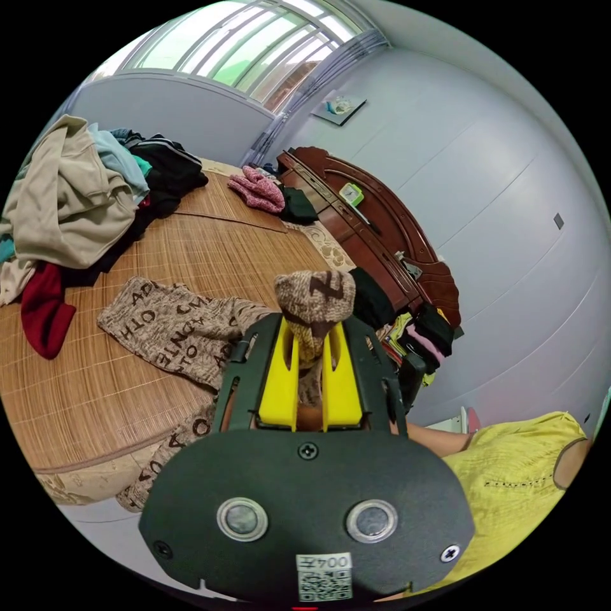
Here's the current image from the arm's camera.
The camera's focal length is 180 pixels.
[request] Which is further into the scene, the spot at (207, 193) or the spot at (448, 223)?
[a] the spot at (207, 193) [b] the spot at (448, 223)
[reply] b
[request] I need to know if the spot at (436, 244) is closer than 8 feet to the camera.
[a] Yes [b] No
[reply] a
[request] Along the viewing direction, how far away is the spot at (432, 304)?
[a] 9.1 feet [b] 1.9 feet [c] 0.9 feet [d] 4.2 feet
[reply] d
[request] I want to know how far the spot at (207, 193) is from the spot at (432, 304).
[a] 10.0 feet [b] 2.1 feet [c] 3.5 feet [d] 5.9 feet
[reply] d
[request] How far away does the spot at (322, 175) sit from the point where this was shot?
[a] 2.6 feet [b] 5.4 feet [c] 0.6 feet [d] 1.3 feet
[reply] b
[request] In the actual world, the spot at (425, 289) is how far from the spot at (448, 223)?
[a] 4.6 feet [b] 2.1 feet
[reply] b
[request] I want to know how far the spot at (425, 289) is from the camera.
[a] 2.2 feet [b] 4.3 feet [c] 0.6 feet [d] 1.1 feet
[reply] b
[request] what depth is the spot at (433, 232) at
[a] 8.8 feet [b] 4.1 feet
[reply] b
